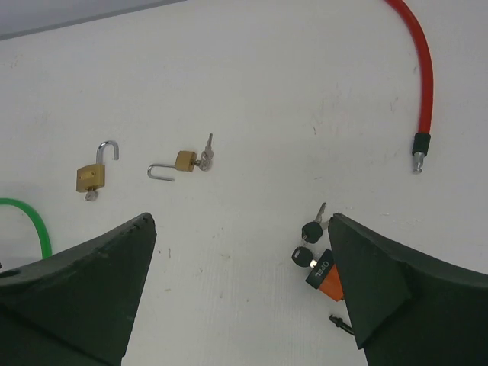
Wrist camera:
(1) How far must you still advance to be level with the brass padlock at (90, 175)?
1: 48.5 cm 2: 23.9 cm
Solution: 2: 23.9 cm
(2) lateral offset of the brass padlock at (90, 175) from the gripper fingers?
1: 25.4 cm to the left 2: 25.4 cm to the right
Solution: 1: 25.4 cm to the left
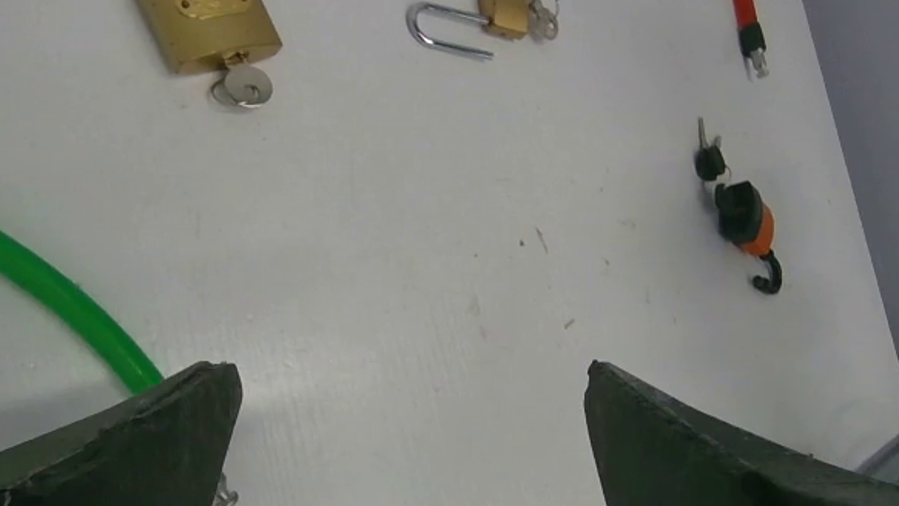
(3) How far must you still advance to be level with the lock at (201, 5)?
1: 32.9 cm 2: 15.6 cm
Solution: 2: 15.6 cm
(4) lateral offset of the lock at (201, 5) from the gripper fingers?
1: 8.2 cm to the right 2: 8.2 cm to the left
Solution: 2: 8.2 cm to the left
